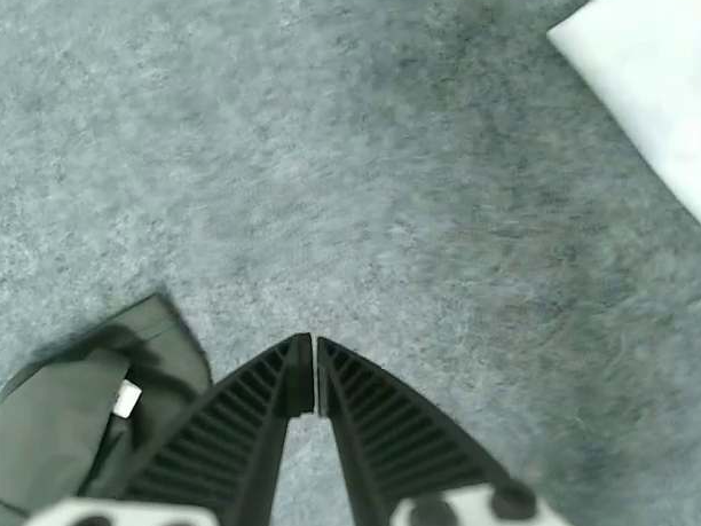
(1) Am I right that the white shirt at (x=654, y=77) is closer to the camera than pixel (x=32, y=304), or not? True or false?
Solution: true
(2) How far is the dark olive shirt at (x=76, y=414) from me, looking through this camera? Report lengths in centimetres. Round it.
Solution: 23 centimetres, roughly.
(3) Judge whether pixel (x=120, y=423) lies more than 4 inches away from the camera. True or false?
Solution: true
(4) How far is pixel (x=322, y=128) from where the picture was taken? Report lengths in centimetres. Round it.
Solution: Somewhere near 24 centimetres.
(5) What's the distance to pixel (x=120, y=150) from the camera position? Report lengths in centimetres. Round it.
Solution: Roughly 25 centimetres from the viewpoint.
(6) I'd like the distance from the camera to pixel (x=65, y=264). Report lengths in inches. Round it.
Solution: 10 inches from the camera.
